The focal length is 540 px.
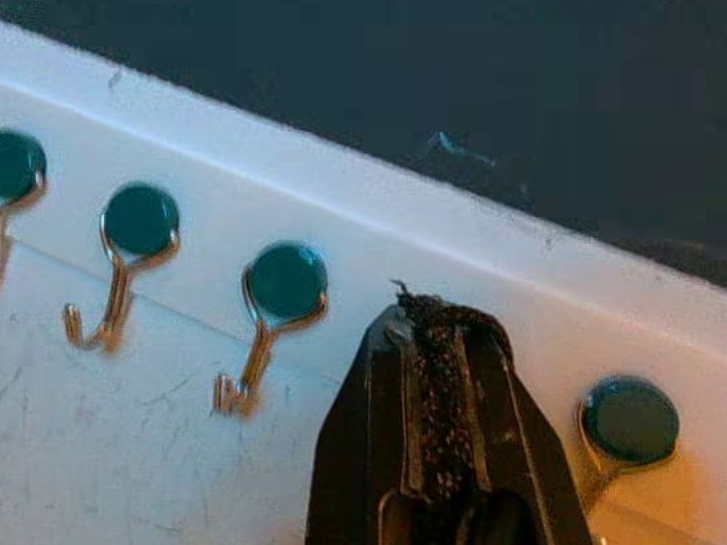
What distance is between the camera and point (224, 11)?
0.465ft

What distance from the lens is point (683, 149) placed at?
0.12 m

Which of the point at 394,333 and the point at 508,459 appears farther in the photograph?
the point at 394,333

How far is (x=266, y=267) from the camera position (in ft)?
0.44

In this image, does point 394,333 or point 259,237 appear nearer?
point 394,333

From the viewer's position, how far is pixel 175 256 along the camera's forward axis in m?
0.14

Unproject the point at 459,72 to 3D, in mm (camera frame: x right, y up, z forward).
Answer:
(24, 50, 133)

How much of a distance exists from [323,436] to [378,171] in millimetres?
75

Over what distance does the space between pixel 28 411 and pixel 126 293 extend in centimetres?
4.4

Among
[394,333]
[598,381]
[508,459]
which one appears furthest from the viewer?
[598,381]

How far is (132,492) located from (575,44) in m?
0.16

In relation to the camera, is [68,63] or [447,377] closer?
[447,377]

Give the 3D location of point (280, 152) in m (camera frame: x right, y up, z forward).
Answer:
(-0.021, 0.031, 0.137)

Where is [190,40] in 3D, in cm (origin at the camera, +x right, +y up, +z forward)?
(-4.7, 6.2, 14.3)

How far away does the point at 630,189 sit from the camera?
0.12m

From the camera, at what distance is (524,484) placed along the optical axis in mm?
67

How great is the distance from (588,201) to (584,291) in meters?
0.02

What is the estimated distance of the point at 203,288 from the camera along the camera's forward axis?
138mm

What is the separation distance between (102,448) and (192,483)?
1.07 inches

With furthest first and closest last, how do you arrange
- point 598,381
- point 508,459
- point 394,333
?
point 598,381, point 394,333, point 508,459

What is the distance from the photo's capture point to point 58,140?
14.6 centimetres

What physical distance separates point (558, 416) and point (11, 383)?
14.3 cm

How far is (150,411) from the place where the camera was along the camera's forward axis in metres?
0.14
